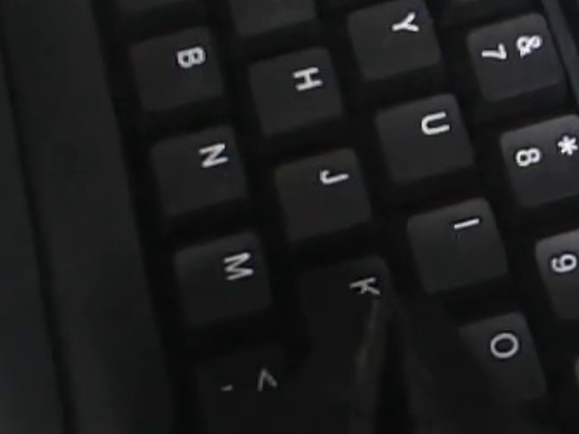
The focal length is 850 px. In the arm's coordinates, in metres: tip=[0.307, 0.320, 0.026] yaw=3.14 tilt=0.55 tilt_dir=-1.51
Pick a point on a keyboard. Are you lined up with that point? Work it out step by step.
Keyboard: at (270, 57)
Going straight down, the gripper lands at: (390, 393)
Gap right in the image ≈ -0.022 m
Gap up in the image ≈ 0.057 m
Image right, in the arm's axes = (cos(yaw), sin(yaw)) = (cos(3.14), sin(3.14)) = (-1.000, 0.002)
Image up, in the arm's axes = (-sin(yaw), cos(yaw)) = (-0.002, -1.000)
Move = gap right × image right + gap up × image up = -0.022 × (-1.000, 0.002) + 0.057 × (-0.002, -1.000) = (0.022, -0.057) m
Goal = tip + move = (0.307, 0.320) + (0.022, -0.057) = (0.329, 0.263) m
Length of the move = √(0.022² + (-0.057)²) = 0.061 m
Lined up (within 0.02 m)? 0.061 ≥ 0.02, so no
